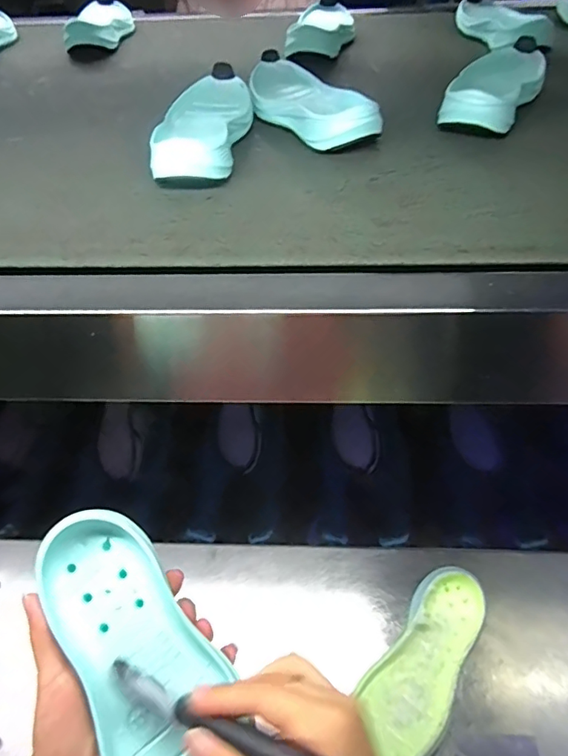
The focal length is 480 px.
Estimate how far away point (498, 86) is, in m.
0.51
